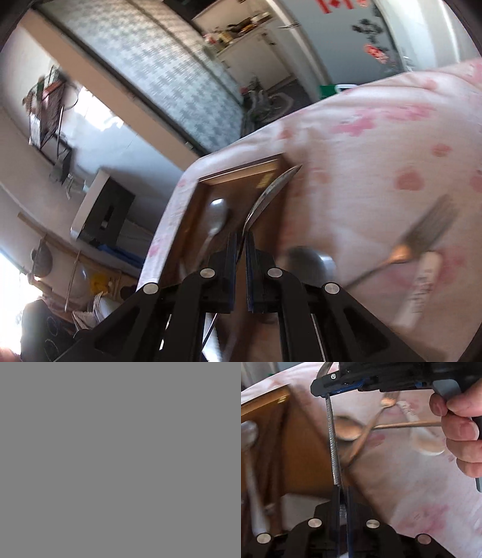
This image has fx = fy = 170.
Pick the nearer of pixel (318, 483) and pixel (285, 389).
Pixel (318, 483).

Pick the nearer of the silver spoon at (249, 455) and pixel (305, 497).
Pixel (305, 497).

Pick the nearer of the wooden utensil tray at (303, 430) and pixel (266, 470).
Pixel (266, 470).

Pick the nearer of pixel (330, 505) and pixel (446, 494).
Pixel (330, 505).

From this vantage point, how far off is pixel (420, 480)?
19.3 cm.

